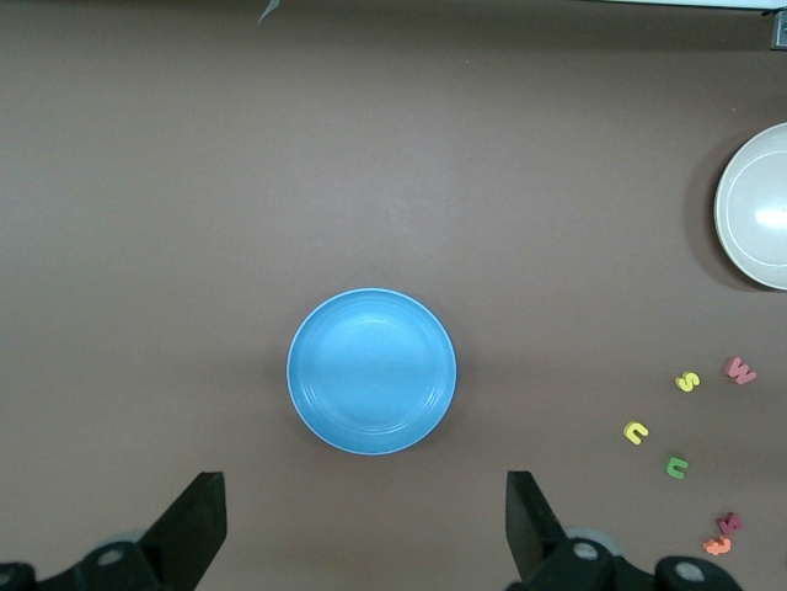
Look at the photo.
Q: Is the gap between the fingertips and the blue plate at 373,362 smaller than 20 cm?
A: nope
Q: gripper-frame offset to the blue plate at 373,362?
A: left 1.9 cm / down 4.8 cm / forward 40.8 cm
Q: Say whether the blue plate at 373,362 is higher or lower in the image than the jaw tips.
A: higher
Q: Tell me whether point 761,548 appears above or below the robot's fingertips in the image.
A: below
